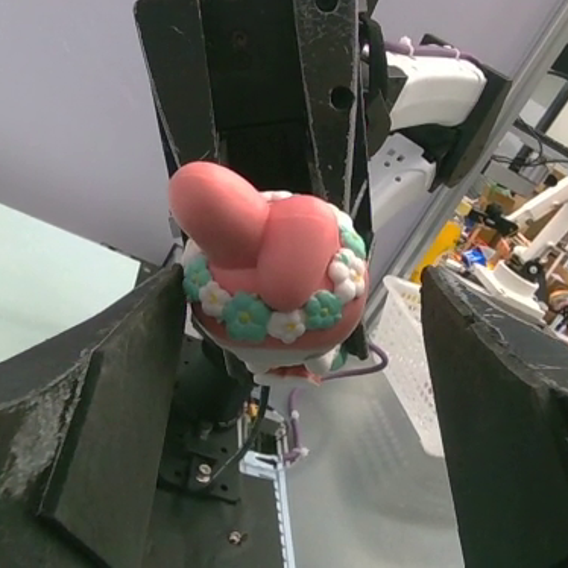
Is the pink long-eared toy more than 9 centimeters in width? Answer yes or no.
No.

